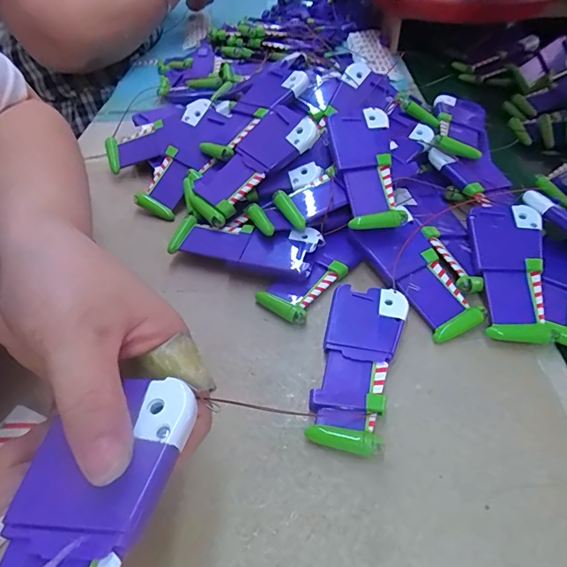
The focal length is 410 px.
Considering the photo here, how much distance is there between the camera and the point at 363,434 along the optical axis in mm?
235

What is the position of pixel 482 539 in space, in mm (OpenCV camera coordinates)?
(99, 128, 206)

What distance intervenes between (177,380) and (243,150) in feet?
0.825

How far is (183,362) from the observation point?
17.7cm

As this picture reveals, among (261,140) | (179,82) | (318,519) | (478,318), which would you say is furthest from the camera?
(179,82)

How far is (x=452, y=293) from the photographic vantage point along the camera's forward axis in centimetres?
30.3

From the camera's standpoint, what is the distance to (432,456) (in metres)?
0.234

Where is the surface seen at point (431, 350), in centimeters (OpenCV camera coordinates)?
(10.2, 4.6, 28.4)

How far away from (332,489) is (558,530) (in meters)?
0.113

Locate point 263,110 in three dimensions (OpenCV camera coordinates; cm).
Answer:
(-1.8, -15.9, 38.1)

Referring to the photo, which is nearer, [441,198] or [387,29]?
[441,198]

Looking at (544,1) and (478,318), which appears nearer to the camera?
(478,318)

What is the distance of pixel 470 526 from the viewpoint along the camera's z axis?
0.210 meters

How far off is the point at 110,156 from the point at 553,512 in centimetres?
46.0

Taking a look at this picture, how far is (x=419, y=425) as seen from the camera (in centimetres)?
24.6

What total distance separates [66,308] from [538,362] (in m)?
0.277

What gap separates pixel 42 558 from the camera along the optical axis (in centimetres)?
12.6

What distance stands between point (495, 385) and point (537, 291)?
80 millimetres

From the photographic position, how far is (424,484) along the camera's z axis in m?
0.223

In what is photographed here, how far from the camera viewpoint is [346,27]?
72.9cm

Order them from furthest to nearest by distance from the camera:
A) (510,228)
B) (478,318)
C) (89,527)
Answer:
(510,228)
(478,318)
(89,527)

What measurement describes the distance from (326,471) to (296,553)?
0.043m

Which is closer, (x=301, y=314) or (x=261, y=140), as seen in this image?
(x=301, y=314)
